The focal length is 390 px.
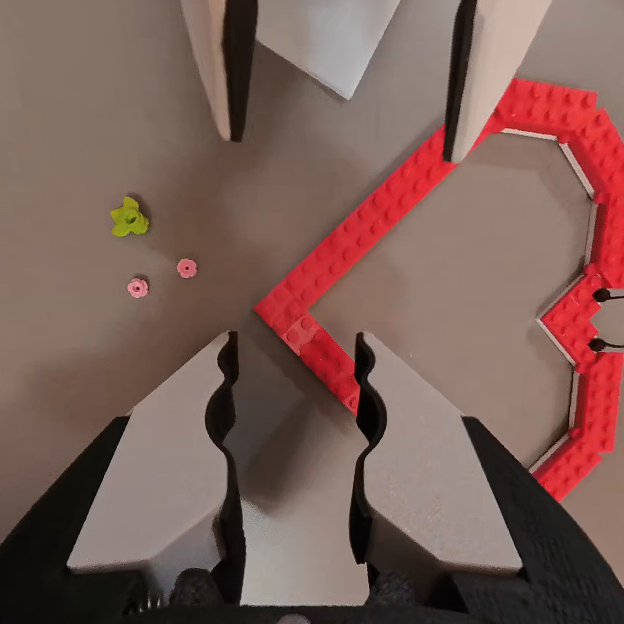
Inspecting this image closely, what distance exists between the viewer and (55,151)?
156 mm

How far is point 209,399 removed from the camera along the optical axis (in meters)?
0.096

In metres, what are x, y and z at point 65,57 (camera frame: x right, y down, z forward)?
(-0.093, -0.092, 0.158)

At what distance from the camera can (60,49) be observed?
158 mm

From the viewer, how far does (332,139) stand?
0.576 ft

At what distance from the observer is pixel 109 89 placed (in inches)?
6.33

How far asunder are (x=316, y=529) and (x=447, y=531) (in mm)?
127

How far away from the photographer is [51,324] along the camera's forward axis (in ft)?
0.502

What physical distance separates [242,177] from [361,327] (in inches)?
3.16

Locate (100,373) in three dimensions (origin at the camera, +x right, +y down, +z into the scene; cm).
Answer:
(-8.8, 2.7, 15.5)

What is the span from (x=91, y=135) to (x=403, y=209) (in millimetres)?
127

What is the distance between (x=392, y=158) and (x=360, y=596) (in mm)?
205

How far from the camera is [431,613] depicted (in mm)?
47

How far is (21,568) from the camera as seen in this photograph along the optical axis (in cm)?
5.5

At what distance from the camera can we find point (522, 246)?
0.622 ft

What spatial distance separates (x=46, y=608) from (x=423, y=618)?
0.178 ft

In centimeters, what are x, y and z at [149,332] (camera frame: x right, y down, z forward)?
(-6.8, 1.0, 16.0)
